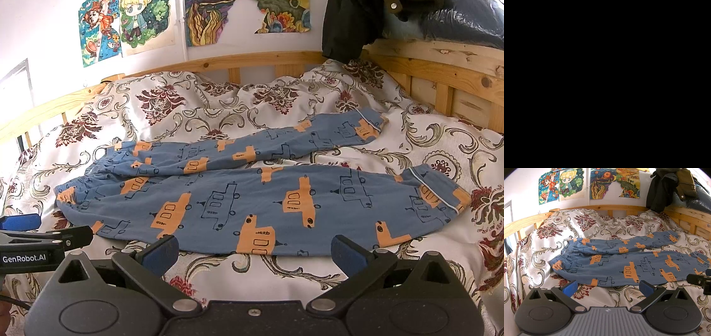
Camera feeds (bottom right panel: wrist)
- Which is closest to the camera between the bed seen at (594,229) and the spot at pixel (534,279)?
- The spot at pixel (534,279), by the look of it.
- The spot at pixel (572,305) and the spot at pixel (640,195): which of them is farther from the lens?
- The spot at pixel (640,195) is further.
- Estimate the distance between the camera and the spot at pixel (629,230). I need it in cm.
- Estimated at 60.5 centimetres.
- Please tell me the depth of the spot at pixel (626,189) as seen from the camera. I need it in cm.
- 78.5 centimetres from the camera.
- How big is the depth gap between the spot at pixel (638,192) and the spot at pixel (675,280), in cm?
- 57.2 centimetres.
- How far does the spot at pixel (626,189) sit from the bed seen at (594,229), in cm?
- Straight line: 62.3 centimetres.
- How far is the spot at pixel (572,305) away from the spot at pixel (629,230), in cm?
- About 61.0 centimetres.
